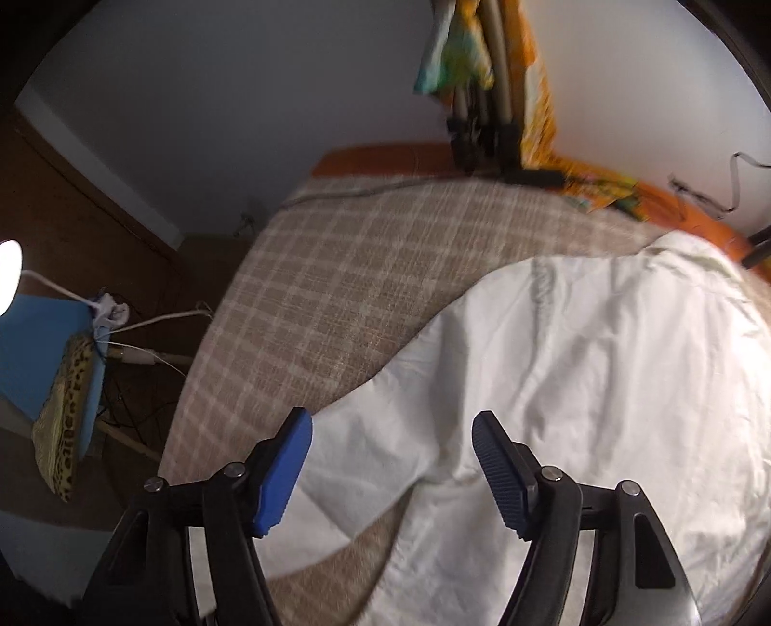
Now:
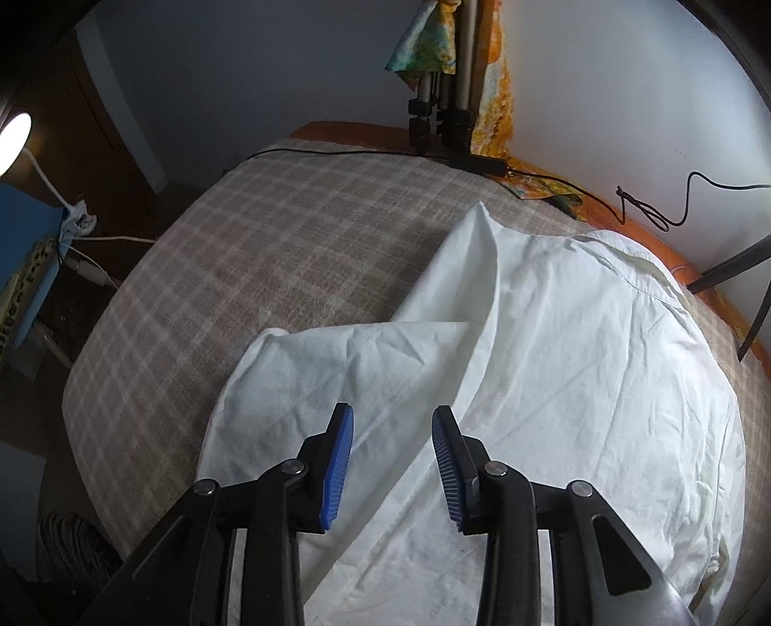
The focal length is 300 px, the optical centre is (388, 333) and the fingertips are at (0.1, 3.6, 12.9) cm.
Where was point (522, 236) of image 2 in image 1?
[604, 261]
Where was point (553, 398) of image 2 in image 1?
[655, 428]
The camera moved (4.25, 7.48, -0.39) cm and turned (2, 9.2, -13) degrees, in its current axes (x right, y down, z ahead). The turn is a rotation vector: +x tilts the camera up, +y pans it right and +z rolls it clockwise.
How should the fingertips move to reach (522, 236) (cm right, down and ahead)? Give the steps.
Match in image 1: (604, 261)
Lens distortion: too large to triangulate
Estimated depth ≈ 24.9 cm
Right of the camera ≈ 12.5 cm
Down from the camera ≈ -9.1 cm
Offset = (right, down, depth) - fingertips = (12.5, -9.1, 24.9) - (0.1, 3.6, 12.9) = (12.4, -12.7, 12.0) cm
Between the fingers? no
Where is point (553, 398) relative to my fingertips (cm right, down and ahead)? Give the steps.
Match in image 1: (655, 428)
Lens distortion: too large to triangulate
Estimated depth ≈ 18.0 cm
Right of the camera ≈ 11.4 cm
Down from the camera ≈ 4.5 cm
Offset = (right, down, depth) - fingertips = (11.4, 4.5, 18.0) - (0.1, 3.6, 12.9) = (11.3, 0.9, 5.1) cm
Between the fingers? no
